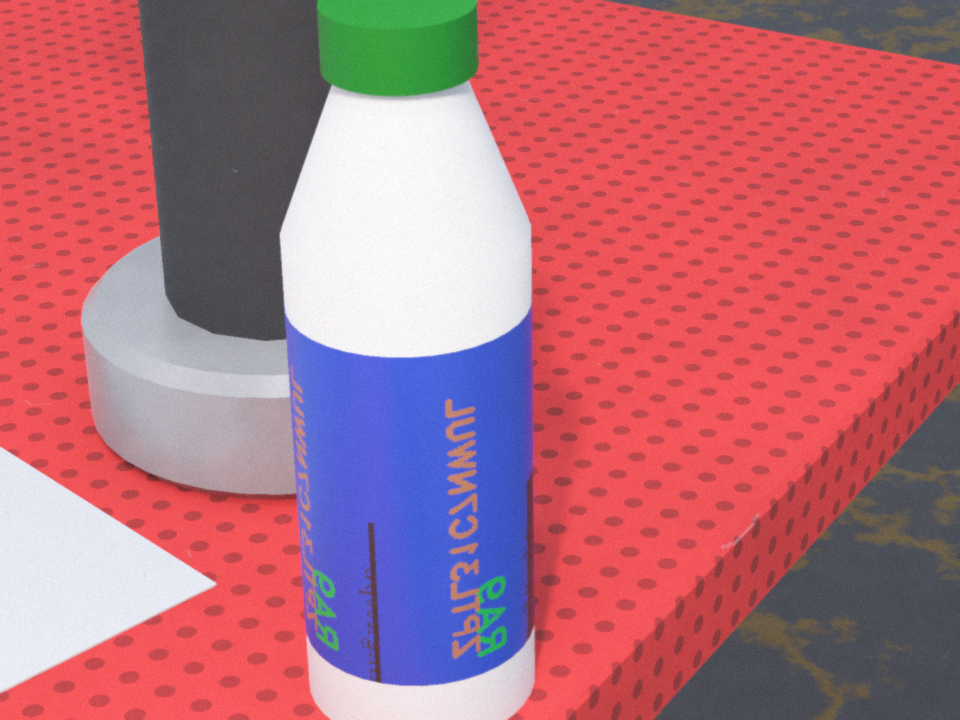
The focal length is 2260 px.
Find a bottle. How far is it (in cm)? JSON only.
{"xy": [411, 377], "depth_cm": 43.2}
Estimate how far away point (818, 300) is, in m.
0.652
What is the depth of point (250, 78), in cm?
52.8
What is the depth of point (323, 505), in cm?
45.4
